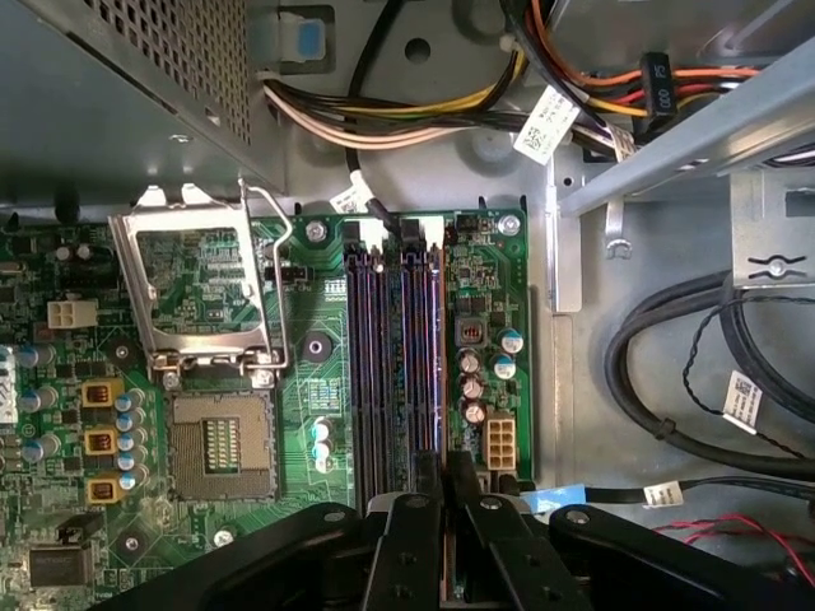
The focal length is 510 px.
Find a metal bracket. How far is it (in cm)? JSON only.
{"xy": [675, 141], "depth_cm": 10.4}
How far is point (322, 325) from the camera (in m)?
0.190
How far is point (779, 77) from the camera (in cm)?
7.3
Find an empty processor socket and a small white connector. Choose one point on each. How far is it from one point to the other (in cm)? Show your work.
Empty processor socket: pixel (224, 439), depth ≈ 19.1 cm
Small white connector: pixel (498, 447), depth ≈ 18.1 cm
Offset in the image plane ≈ 10.3 cm
Depth offset = 19.1 − 18.1 = 1.0 cm
Straight-line distance = √(offset in the image plane² + depth offset²) = √(10.3² + 1.0²) = 10.3 cm
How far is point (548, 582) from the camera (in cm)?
7.8
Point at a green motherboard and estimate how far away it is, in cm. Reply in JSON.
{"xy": [306, 420], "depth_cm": 19.2}
